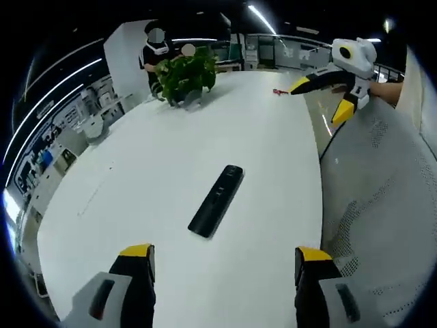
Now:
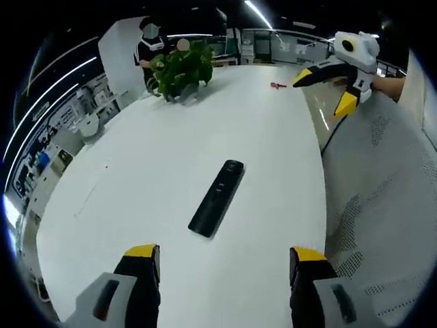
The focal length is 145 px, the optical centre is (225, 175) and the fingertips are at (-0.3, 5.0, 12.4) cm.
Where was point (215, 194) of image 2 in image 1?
[215, 198]
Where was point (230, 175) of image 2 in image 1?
[230, 179]
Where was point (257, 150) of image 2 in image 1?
[257, 155]
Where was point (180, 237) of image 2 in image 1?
[180, 237]
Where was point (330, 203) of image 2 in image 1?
[328, 209]
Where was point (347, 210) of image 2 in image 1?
[346, 214]
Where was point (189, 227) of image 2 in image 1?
[189, 228]
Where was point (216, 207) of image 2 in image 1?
[216, 209]
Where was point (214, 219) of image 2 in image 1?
[213, 220]
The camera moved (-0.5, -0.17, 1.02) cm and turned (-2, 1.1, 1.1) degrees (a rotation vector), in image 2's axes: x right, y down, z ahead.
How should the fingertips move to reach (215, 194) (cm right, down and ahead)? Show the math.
In image 1: (215, 198)
Lens distortion: small
Without the rotation = (215, 198) rotated by (2, -1.1, -1.1) degrees = (213, 193)
Disparity in x = 213 - 215 = -2 px, too small to triangulate
Depth by eye ≈ 23.6 cm
Right of the camera = (x - centre x) × depth / focal length = (215 - 225) × 23.6 / 145 = -1.6 cm
Down from the camera = (y - centre y) × depth / focal length = (194 - 175) × 23.6 / 145 = 3.1 cm
Offset = (right, down, depth) - fingertips = (-1.6, 3.1, 23.6) - (-0.3, 5.0, 12.4) = (-1.3, -1.9, 11.2) cm
Would the fingertips close on that exact spot? no
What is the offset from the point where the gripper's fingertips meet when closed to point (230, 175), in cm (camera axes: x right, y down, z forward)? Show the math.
In image 1: (230, 179)
Lens distortion: small
Without the rotation = (230, 179) rotated by (2, -1.1, -1.1) degrees = (227, 174)
Disparity in x = 227 - 230 = -3 px, too small to triangulate
Depth by eye ≈ 25.9 cm
Right of the camera = (x - centre x) × depth / focal length = (230 - 225) × 25.9 / 145 = 0.9 cm
Down from the camera = (y - centre y) × depth / focal length = (175 - 175) × 25.9 / 145 = 0.0 cm
Offset = (right, down, depth) - fingertips = (0.9, 0.0, 25.9) - (-0.3, 5.0, 12.4) = (1.2, -5.0, 13.5) cm
Would the fingertips close on that exact spot? no
